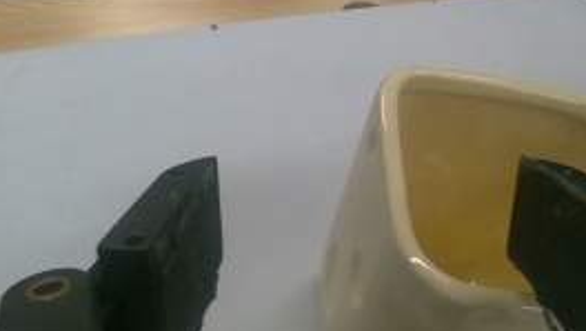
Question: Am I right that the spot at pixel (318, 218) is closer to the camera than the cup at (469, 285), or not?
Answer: No.

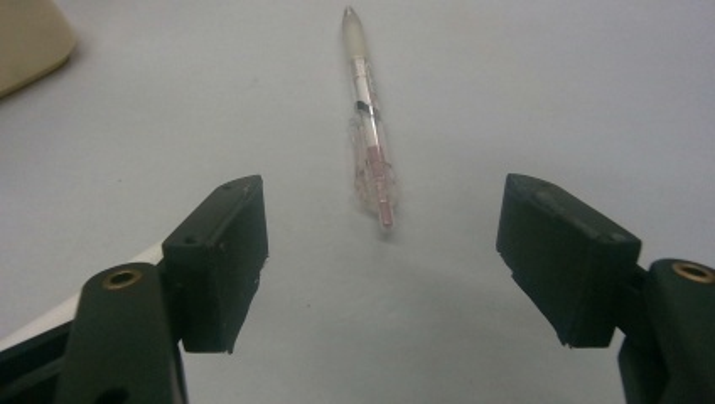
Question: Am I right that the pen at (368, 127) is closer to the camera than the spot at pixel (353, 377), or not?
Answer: No.

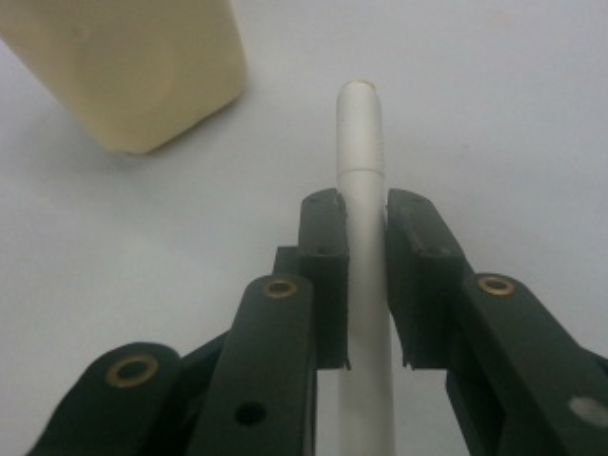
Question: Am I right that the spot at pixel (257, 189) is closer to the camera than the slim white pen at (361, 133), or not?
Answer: No.

